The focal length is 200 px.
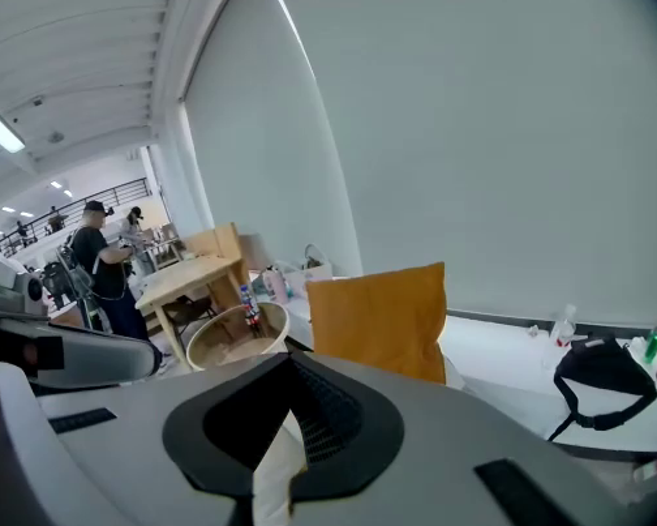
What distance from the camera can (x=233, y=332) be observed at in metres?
1.288

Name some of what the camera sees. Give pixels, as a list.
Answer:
- person (95,264)

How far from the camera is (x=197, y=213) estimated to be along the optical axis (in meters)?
1.801

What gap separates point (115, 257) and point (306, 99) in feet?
5.649

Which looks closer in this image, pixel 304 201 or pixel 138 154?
pixel 304 201

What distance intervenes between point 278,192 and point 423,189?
0.820 metres

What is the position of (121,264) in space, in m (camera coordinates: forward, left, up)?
(1.034, 1.585, -0.029)

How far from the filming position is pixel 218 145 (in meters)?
1.305

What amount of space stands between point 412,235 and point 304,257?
2.378ft

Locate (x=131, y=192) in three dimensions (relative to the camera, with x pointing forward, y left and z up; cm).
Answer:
(444.1, 661.0, 238.7)

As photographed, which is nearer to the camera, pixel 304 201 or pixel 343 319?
pixel 343 319

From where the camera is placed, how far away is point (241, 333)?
1340mm

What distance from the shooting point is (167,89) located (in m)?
1.187

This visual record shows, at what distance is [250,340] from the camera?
4.313 feet

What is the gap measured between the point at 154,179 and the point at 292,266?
686.7cm

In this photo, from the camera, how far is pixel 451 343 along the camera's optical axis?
27.41 inches

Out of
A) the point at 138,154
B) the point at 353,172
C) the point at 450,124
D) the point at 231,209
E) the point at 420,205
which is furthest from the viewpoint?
the point at 138,154

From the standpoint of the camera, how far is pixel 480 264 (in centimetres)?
59.9
